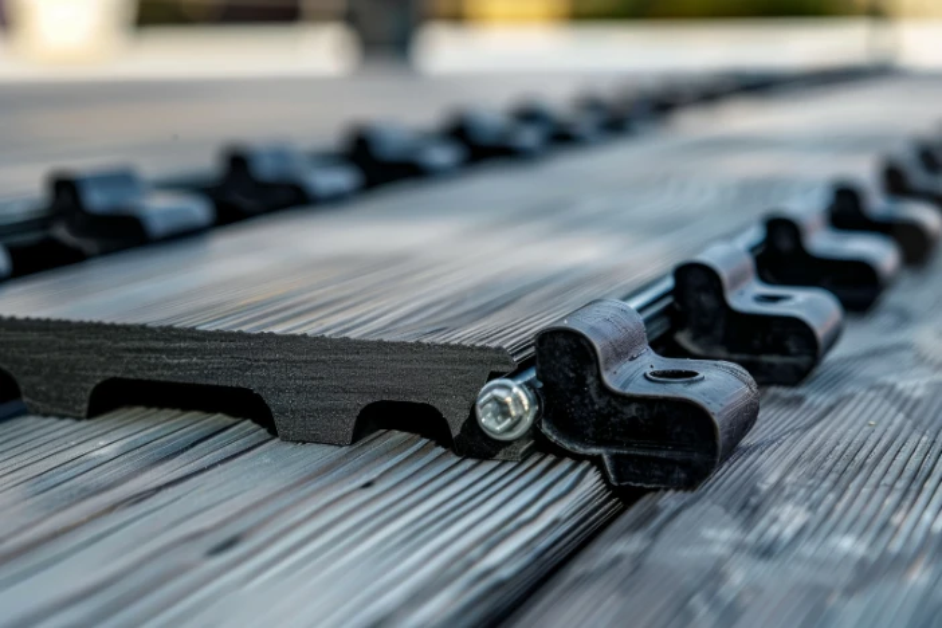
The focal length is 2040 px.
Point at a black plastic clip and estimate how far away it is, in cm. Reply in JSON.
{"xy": [638, 400], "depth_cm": 29.8}
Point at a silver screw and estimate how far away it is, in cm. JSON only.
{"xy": [506, 408], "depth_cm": 30.1}
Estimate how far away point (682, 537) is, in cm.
27.9
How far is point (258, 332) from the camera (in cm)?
32.3
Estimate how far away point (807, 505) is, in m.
0.290
